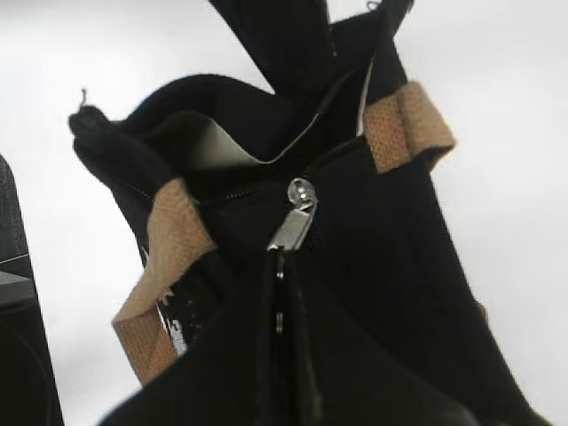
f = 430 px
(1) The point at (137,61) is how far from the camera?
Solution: 15.1 inches
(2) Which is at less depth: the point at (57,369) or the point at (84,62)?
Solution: the point at (57,369)
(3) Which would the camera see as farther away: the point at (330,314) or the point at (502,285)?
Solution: the point at (502,285)
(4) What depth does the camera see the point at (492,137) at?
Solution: 15.1 inches
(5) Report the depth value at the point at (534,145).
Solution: 15.1 inches
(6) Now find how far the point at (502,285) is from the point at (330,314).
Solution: 12.5 inches
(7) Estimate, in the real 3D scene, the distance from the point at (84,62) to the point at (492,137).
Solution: 14.2 inches
